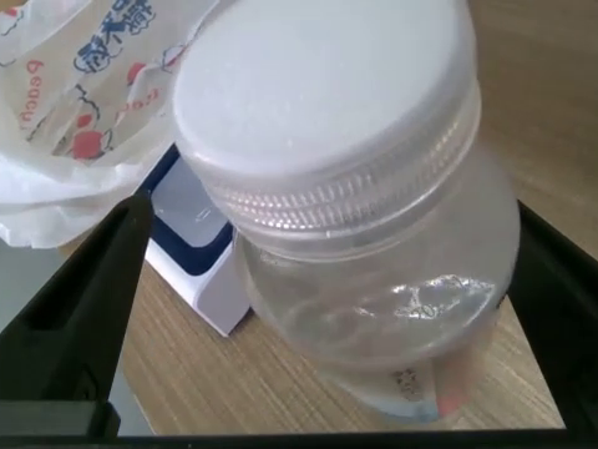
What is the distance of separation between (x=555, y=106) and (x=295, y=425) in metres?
0.238

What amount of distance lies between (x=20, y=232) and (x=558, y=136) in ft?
1.307

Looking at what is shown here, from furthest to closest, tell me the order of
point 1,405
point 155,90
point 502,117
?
point 155,90 > point 502,117 > point 1,405

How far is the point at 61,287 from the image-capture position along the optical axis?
3.35 inches

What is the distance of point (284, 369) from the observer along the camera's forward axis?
224mm

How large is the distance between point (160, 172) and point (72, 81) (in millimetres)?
244

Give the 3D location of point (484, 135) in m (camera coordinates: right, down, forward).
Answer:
(0.115, -0.056, 0.259)

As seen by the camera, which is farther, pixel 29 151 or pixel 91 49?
pixel 91 49

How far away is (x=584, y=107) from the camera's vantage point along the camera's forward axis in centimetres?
24.5

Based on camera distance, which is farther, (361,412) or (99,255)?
(361,412)

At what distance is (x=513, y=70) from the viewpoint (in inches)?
10.83

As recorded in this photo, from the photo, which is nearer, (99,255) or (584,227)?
(99,255)

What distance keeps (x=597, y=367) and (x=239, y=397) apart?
18.5cm

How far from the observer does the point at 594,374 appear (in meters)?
0.080

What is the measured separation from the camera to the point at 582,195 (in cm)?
21.9

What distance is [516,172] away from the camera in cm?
23.7

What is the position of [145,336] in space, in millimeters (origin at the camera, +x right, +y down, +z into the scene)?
(-103, 74, 264)

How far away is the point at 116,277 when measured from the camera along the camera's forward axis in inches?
3.80

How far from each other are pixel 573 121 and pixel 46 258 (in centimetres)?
149.1

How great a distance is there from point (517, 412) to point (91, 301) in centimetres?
18.3

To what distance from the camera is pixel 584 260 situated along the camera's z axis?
0.298ft

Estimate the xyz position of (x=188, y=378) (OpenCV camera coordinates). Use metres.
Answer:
(-0.066, 0.092, 0.240)

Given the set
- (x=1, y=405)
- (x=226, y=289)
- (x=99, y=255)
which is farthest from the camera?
(x=226, y=289)
